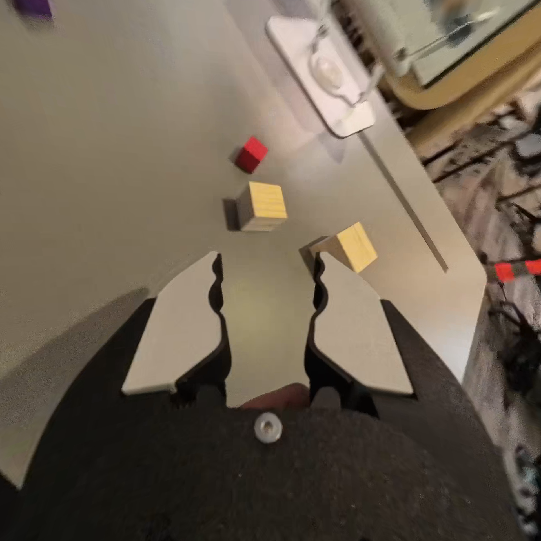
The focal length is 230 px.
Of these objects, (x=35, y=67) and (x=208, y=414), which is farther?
(x=35, y=67)

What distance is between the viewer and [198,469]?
0.142 ft

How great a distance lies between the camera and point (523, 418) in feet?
6.88

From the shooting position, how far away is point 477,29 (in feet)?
0.83

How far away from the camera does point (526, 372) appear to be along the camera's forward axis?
2.12m

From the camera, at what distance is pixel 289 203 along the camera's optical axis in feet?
0.99

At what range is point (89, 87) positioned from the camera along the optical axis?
212 mm

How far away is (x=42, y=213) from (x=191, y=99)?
0.20 metres

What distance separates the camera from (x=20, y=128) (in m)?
0.18

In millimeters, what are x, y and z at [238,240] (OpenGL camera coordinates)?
(-36, 34, -251)

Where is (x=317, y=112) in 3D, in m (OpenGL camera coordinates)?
(0.081, 0.269, -0.386)

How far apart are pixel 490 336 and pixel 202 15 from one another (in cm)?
298.3

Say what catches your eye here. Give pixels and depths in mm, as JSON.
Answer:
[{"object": "purple cube", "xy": [33, 8], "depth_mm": 198}, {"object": "red cube", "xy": [252, 155], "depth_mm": 258}]

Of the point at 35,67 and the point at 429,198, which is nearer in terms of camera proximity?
the point at 35,67

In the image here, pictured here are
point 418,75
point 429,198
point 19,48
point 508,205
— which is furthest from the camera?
point 508,205

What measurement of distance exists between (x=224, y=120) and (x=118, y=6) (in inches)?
6.02

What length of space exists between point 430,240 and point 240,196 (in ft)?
1.42

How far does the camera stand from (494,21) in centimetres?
24.7
